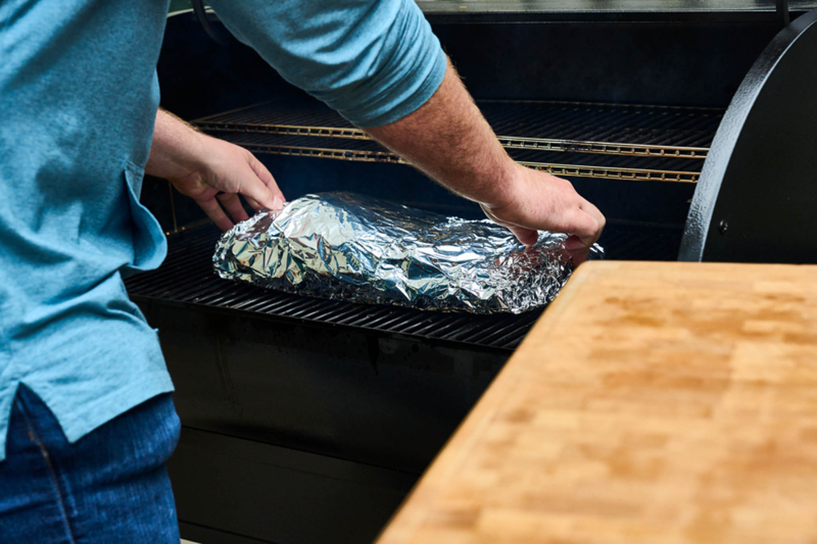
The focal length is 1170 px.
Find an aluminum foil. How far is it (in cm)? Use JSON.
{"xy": [393, 255], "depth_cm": 122.7}
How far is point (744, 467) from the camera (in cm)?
63.5
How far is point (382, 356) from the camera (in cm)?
119.5
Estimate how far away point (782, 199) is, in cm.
111.3
